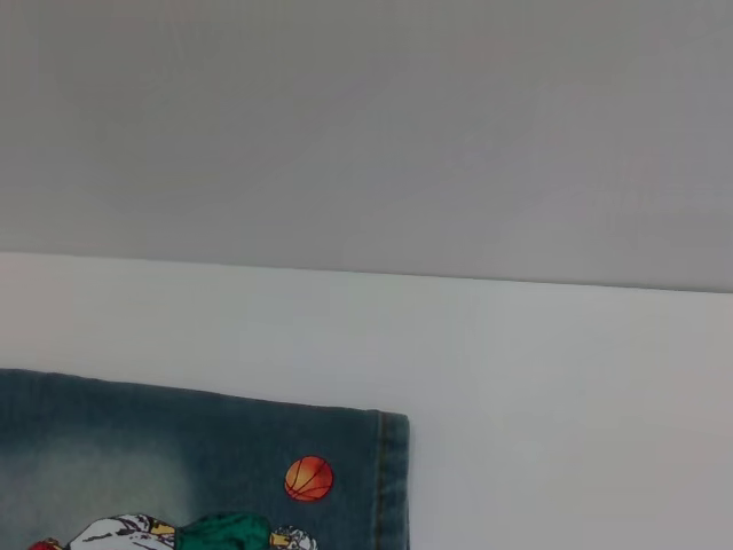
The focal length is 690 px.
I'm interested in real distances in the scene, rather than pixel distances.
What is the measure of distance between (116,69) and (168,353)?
0.181 m

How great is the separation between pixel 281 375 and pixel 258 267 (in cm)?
11.3

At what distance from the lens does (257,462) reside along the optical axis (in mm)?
390

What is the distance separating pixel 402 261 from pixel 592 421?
0.171 m

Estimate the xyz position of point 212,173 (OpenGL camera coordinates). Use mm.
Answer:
(-108, 69, -463)

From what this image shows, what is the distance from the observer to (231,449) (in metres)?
0.396

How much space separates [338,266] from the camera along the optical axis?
1.697 ft

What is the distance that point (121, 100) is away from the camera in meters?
0.426

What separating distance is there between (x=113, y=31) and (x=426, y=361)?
0.880ft

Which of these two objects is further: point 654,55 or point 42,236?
point 42,236

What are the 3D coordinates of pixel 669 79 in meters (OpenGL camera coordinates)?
(0.156, 0.104, -0.369)

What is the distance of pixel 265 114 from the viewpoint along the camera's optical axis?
42.2 centimetres

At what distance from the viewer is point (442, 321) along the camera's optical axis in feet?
1.547

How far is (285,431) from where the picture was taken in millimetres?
403

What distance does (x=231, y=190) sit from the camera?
473mm

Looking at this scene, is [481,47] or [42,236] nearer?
[481,47]

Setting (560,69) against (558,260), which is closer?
(560,69)

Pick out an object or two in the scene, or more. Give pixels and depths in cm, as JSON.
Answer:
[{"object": "small orange basketball", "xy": [310, 477], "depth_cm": 38.2}, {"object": "hem", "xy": [392, 482], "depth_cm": 37.9}]
